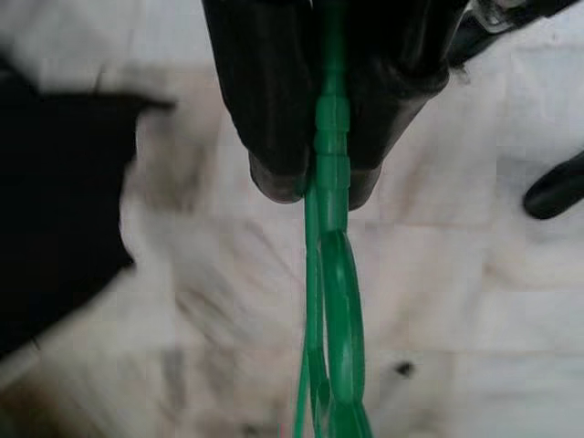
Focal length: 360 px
Which is at less depth: the surface at (500, 56) or the surface at (352, 78)?
[1] the surface at (500, 56)
[2] the surface at (352, 78)
2

At what distance from the camera does the surface at (249, 356) appear?
[1] 1593 mm
[2] 453 mm
[3] 849 mm
[4] 242 mm
3

Range to the surface at (452, 104)?
[1] 613 mm
[2] 1526 mm
[3] 967 mm
[4] 2408 mm
1

The surface at (535, 171) — depth?
[1] 615 mm
[2] 1181 mm
1

How far away from the viewer does the surface at (276, 345) sit?
[1] 827 mm
[2] 494 mm
1

Q: distance between the surface at (249, 356) and the surface at (535, 171)?
[1] 698 mm
[2] 339 mm
1

Say the depth of the surface at (202, 401).
[1] 7930 mm
[2] 1884 mm
[3] 3865 mm
[4] 918 mm
4

how far is it the surface at (276, 345) to the surface at (202, 401)
[1] 1194 mm
[2] 578 mm
[3] 280 mm
[4] 135 mm
3

